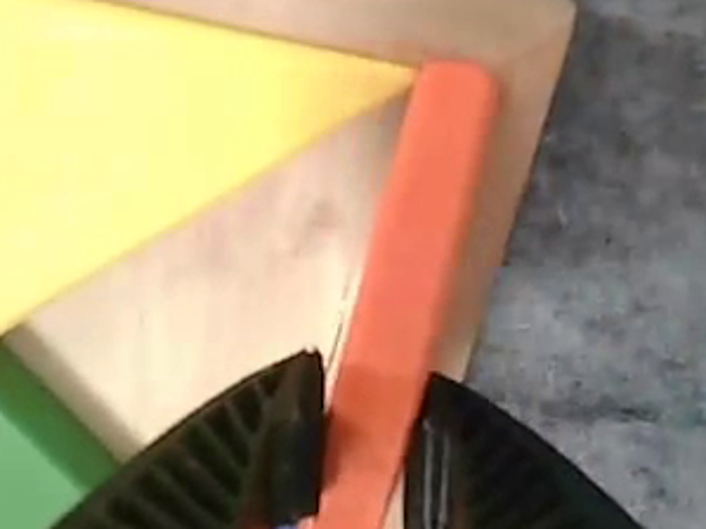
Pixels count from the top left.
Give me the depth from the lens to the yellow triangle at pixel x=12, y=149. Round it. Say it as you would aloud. twelve centimetres
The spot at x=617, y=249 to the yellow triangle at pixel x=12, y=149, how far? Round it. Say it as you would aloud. seven centimetres
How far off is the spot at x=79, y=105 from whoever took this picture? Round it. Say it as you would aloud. twelve centimetres
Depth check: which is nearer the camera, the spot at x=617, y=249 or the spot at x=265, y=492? the spot at x=265, y=492
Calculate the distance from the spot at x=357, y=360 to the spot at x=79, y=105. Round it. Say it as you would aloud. four centimetres
